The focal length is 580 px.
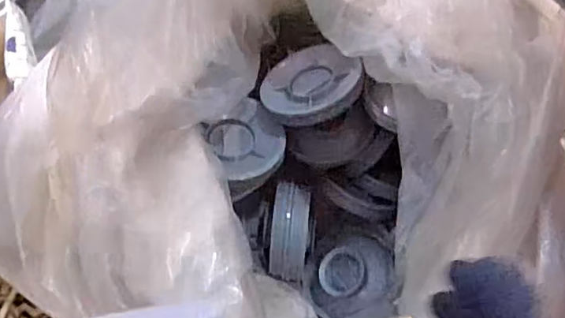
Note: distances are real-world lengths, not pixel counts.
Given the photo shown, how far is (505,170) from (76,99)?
1.413 ft

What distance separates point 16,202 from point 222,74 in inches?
10.54

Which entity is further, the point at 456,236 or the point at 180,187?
the point at 180,187

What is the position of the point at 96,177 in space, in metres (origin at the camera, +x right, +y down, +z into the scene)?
(-0.182, 0.018, 0.577)

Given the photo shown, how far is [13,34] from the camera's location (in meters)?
0.797

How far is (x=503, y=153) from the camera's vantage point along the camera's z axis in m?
0.539

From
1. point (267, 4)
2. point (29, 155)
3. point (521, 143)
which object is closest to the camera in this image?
point (521, 143)

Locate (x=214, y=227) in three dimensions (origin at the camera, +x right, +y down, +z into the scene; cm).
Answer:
(-7.3, 7.4, 63.6)

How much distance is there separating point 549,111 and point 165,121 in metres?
0.412

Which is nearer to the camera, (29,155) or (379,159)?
(29,155)

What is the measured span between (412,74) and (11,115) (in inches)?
16.76

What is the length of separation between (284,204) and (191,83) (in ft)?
0.716

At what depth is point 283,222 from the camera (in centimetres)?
79.4

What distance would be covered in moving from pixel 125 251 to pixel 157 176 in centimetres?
9.3

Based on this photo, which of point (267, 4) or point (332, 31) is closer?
point (332, 31)

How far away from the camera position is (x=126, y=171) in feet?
1.992

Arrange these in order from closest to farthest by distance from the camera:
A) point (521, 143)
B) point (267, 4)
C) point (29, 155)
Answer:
point (521, 143), point (29, 155), point (267, 4)

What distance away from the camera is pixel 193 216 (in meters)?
0.629

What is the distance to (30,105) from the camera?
25.62 inches

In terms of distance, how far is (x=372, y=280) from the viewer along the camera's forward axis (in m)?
0.798

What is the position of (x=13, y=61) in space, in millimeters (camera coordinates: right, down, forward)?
(-357, -130, 783)

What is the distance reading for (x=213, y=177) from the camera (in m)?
0.675

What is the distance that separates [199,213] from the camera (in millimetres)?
636
